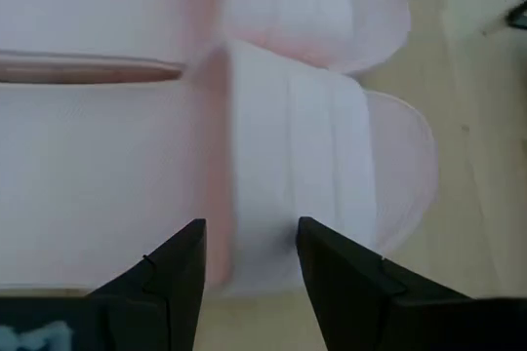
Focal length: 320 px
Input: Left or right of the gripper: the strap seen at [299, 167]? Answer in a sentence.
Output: To bring the tool in line with the strap seen at [299, 167], nudge it right.
